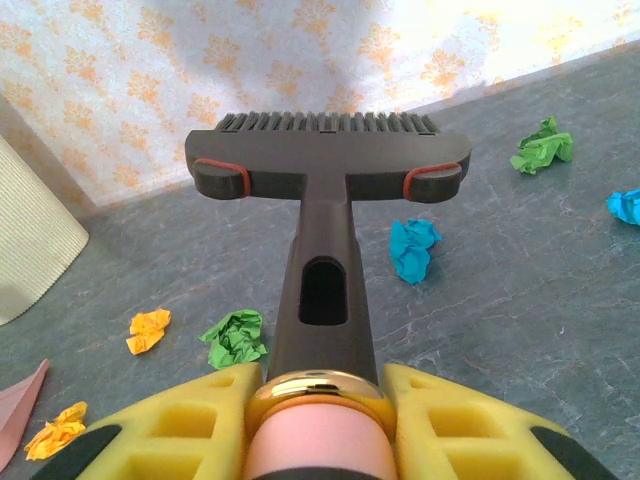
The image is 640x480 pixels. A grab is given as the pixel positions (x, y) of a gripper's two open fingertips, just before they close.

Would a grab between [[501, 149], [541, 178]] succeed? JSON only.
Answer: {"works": true}

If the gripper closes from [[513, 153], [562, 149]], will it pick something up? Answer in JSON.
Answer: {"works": false, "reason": "finger_hits_object"}

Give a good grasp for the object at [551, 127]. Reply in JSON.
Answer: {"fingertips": [[528, 130], [572, 170]]}

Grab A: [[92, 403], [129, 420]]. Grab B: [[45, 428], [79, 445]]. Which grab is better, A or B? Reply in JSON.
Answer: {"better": "B", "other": "slips"}

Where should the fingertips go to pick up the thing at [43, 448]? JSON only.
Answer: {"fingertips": [[23, 468], [101, 405]]}

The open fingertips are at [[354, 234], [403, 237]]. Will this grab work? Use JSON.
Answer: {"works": false, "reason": "finger_hits_object"}

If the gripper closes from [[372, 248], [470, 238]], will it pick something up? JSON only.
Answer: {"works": true}

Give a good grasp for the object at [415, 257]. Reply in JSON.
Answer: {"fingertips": [[385, 248], [451, 253]]}

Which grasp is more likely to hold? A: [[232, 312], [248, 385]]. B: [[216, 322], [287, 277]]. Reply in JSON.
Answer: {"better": "A", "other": "misses"}

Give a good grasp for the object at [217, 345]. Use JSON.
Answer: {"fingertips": [[197, 361], [276, 316]]}

